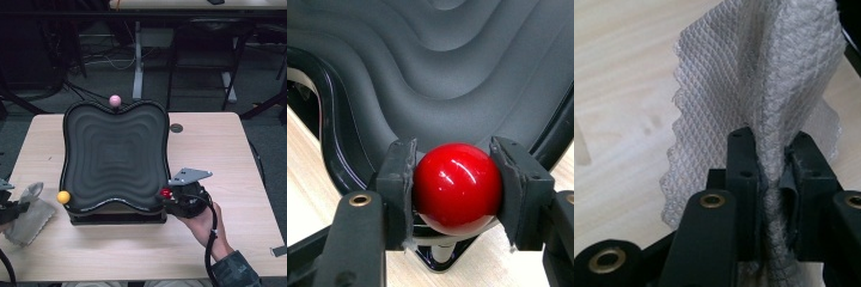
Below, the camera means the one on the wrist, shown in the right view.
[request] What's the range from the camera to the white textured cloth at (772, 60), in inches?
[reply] 3.4 in
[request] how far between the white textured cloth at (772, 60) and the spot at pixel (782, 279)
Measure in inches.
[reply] 2.5 in
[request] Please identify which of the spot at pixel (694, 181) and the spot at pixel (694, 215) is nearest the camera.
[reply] The spot at pixel (694, 215)
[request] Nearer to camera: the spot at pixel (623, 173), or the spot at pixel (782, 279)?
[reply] The spot at pixel (782, 279)
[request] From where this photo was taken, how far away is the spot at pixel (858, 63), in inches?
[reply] 7.9 in
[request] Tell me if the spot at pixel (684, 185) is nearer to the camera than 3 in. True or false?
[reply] False
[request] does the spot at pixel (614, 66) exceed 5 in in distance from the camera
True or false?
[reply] True
